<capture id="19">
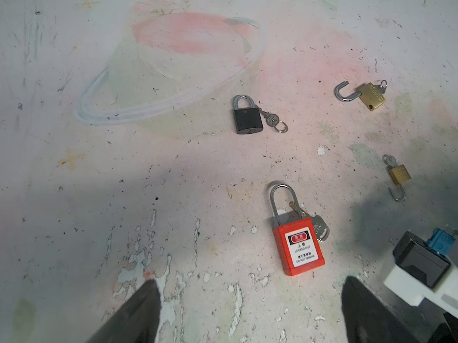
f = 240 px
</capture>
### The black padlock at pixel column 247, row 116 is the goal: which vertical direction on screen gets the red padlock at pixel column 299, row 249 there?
Up

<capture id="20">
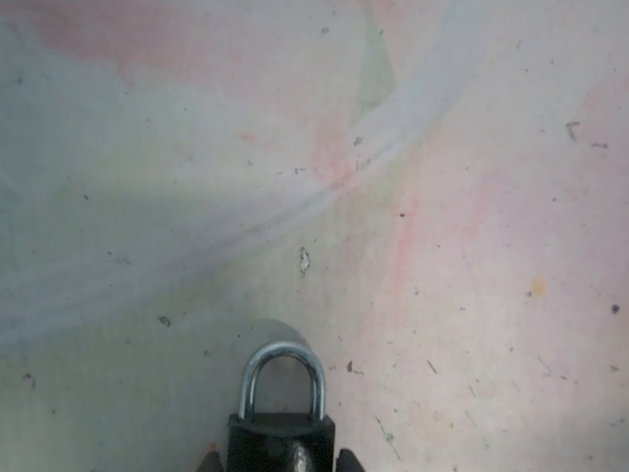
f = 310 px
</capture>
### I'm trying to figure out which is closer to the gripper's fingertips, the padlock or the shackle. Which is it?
The padlock

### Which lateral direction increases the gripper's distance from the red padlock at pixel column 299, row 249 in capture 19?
Left

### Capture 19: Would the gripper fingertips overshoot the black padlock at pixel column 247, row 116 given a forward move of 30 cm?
Yes

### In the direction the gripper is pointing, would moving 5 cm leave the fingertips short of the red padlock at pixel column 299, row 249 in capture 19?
Yes

